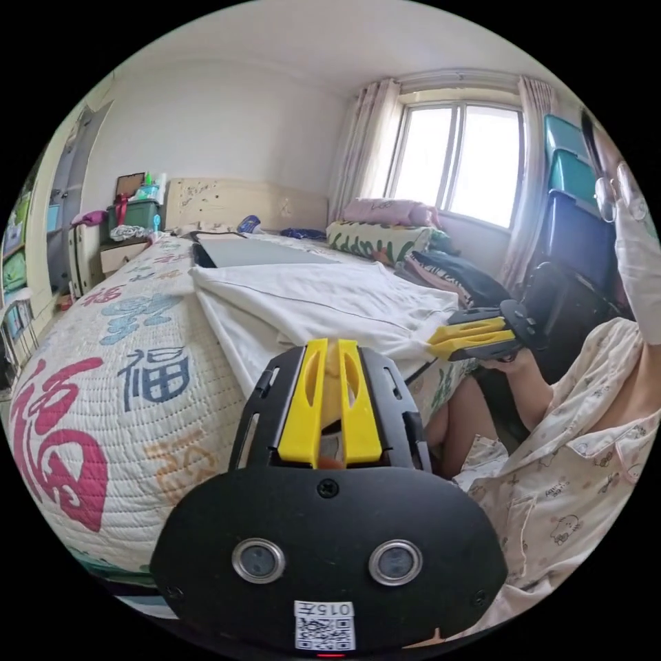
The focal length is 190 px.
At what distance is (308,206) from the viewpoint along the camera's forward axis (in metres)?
2.54

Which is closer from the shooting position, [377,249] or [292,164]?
[377,249]

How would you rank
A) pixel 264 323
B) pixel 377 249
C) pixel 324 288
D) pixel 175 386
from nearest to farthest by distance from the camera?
pixel 175 386 → pixel 264 323 → pixel 324 288 → pixel 377 249

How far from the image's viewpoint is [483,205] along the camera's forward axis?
1324 mm

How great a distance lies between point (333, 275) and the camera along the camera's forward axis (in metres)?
0.44

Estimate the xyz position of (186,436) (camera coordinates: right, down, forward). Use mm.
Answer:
(-134, 90, 130)

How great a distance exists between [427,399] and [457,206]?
7.421ft

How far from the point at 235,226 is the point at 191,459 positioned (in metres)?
2.68

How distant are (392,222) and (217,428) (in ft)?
5.65

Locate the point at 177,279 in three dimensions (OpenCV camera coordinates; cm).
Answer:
(-41.1, -15.1, 39.3)

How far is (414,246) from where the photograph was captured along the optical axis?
1.16 metres

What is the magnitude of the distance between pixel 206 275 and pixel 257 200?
8.398ft

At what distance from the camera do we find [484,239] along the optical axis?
125.0cm

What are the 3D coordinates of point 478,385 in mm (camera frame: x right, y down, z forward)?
(496, 168, 541)

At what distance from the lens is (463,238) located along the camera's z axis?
4.616 ft

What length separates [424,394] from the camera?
12.22 inches

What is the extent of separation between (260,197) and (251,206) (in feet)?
0.57

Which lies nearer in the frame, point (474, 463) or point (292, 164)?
point (474, 463)

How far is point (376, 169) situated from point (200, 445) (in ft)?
9.21

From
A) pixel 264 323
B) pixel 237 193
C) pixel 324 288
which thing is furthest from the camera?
pixel 237 193

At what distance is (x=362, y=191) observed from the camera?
1949mm

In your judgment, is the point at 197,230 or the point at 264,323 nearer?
the point at 264,323

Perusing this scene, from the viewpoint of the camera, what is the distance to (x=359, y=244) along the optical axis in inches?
59.53
